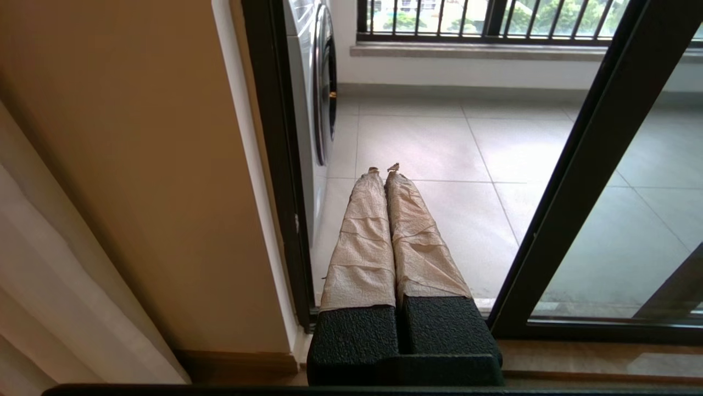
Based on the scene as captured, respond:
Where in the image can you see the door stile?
(582, 181)

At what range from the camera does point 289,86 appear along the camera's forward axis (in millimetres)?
429
